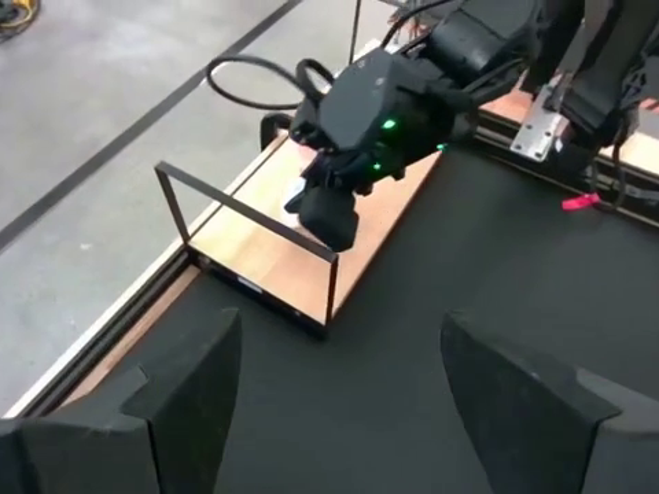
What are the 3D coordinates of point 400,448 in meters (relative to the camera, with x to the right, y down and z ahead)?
(0.072, 0.208, 0.461)

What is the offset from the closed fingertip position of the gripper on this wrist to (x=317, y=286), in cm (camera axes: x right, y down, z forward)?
(-1.8, 2.5, 40.0)

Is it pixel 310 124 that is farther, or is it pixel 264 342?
pixel 264 342

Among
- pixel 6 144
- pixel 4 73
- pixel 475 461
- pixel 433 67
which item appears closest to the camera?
pixel 433 67

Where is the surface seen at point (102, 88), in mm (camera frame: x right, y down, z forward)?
(-1094, -762, 2067)

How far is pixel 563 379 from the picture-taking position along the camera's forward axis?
72mm

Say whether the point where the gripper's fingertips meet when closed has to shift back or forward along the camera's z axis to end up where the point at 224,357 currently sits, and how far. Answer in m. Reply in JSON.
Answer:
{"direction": "back", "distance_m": 0.024}

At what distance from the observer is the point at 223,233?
542 mm

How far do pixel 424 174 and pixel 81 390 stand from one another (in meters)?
0.50

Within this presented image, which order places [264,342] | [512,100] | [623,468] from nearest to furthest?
[623,468] → [264,342] → [512,100]

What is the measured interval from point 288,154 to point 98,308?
43.85 inches

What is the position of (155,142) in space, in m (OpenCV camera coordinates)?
(-0.753, -0.454, 1.880)

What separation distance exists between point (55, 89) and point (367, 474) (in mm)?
2323

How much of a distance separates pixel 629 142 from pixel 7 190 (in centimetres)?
201.2

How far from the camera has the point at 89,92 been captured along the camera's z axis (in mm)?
2050

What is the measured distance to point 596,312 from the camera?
1.842 feet

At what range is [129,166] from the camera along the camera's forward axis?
1.79 metres

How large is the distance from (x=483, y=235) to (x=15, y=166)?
1.93 metres

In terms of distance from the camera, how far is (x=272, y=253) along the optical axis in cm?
53.1

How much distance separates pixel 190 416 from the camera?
0.226 feet

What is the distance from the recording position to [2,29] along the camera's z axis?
2.27 metres

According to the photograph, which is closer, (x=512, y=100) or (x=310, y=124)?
(x=310, y=124)

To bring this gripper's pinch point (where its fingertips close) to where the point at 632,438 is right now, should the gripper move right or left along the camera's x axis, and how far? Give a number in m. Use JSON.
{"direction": "right", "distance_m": 0.033}

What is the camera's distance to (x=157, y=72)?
7.062ft

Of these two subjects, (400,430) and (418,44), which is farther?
(400,430)

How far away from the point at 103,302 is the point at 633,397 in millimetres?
1585

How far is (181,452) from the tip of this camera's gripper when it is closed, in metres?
0.05
